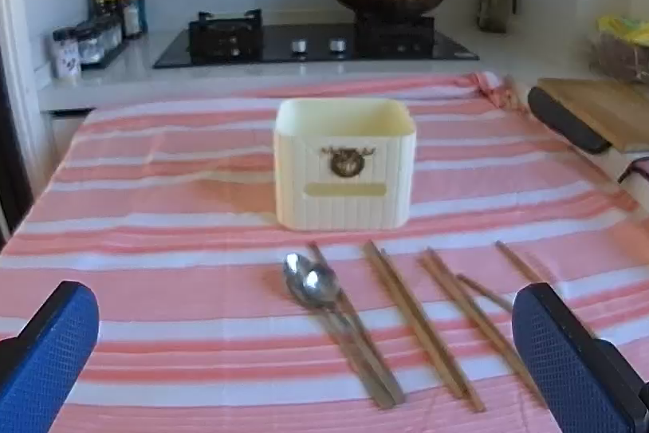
the cream utensil box at (340, 152) est. width (inches) = 6.2
the cream utensil box at (340, 152) depth (inches) = 21.3
real distance the cream utensil box at (340, 152) to the stove at (212, 41) (inches) = 28.9
